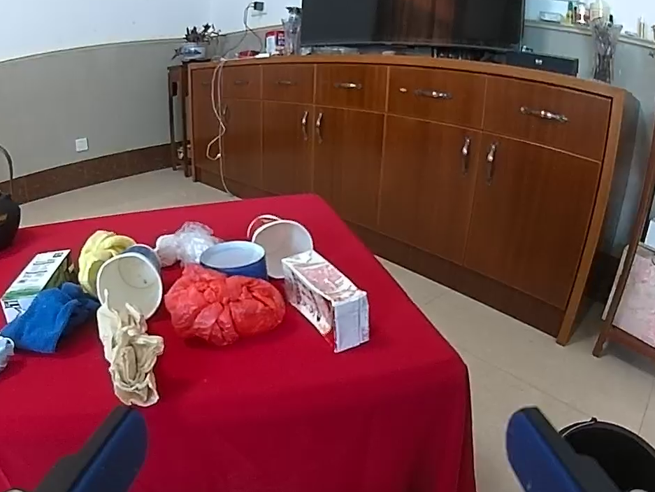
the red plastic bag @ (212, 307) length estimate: 11.0 cm
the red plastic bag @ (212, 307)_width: 6.3 cm
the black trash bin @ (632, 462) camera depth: 52.2 cm
